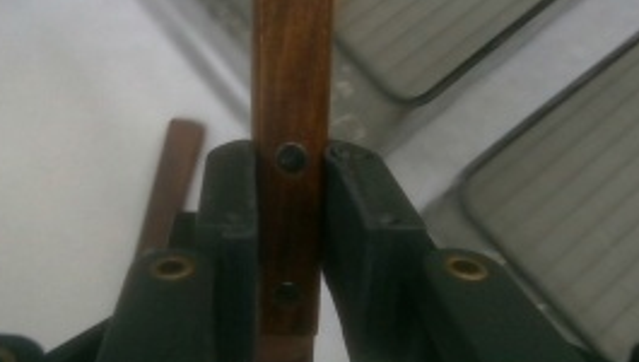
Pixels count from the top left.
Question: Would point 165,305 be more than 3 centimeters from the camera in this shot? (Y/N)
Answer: Y.

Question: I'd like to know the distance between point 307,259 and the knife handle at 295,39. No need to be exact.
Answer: 4 centimeters.

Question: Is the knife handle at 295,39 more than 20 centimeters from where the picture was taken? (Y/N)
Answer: N.

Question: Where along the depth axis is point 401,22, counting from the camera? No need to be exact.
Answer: 26 centimeters.

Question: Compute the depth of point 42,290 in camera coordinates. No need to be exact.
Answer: 20 centimeters.

